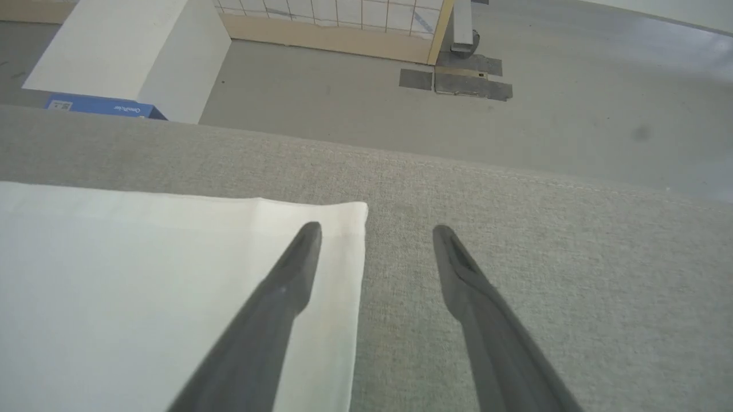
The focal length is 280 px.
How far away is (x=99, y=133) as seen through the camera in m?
0.17

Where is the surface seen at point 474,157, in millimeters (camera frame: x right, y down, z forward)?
(203, -88, 528)

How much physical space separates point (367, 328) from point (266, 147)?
11.9cm

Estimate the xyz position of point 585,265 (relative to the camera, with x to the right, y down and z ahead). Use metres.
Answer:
(0.113, 0.031, 0.143)

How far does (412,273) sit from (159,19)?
1.974ft

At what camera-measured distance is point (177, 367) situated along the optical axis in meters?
0.11

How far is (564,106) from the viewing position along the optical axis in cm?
56.9

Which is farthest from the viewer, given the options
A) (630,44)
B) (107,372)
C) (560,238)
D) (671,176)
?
(630,44)

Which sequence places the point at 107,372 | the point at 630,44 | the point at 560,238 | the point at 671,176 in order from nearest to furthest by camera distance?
the point at 107,372 → the point at 560,238 → the point at 671,176 → the point at 630,44

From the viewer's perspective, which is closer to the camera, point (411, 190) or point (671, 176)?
point (411, 190)

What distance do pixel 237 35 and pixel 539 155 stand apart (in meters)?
0.67

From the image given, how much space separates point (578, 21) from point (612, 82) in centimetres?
17.9

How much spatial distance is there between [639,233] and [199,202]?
24.0 centimetres

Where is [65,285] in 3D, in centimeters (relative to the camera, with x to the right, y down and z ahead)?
(-13.6, 3.7, 12.1)

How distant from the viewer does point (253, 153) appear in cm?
16.8

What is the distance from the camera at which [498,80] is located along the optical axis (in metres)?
0.58

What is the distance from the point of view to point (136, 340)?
11.5 cm

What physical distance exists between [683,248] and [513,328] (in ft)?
0.56

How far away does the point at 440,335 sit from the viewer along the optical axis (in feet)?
0.41

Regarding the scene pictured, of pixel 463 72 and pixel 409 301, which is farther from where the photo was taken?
pixel 463 72

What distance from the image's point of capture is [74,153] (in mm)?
159

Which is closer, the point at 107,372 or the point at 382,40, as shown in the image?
the point at 107,372

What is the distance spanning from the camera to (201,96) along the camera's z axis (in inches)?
21.77
